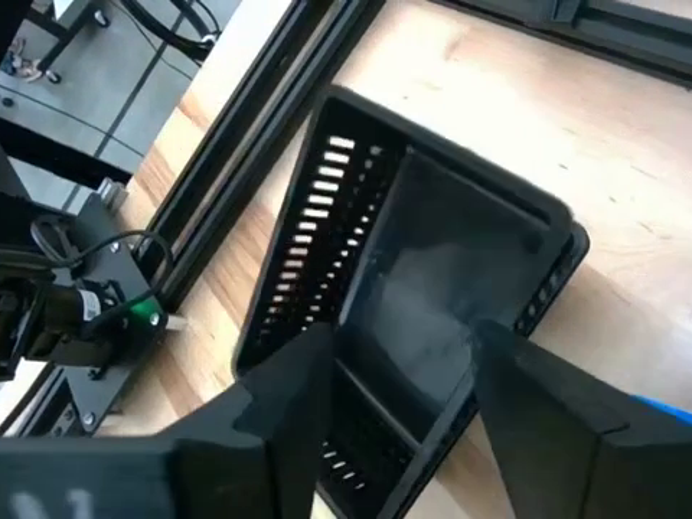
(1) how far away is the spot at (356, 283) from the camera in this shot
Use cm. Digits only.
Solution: 26.5
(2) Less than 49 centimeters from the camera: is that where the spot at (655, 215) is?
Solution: yes
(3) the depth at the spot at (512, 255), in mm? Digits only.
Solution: 220
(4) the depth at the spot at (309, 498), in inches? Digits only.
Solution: 3.3
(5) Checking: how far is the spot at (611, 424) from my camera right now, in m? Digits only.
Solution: 0.060
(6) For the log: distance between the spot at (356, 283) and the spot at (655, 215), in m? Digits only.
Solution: 0.149
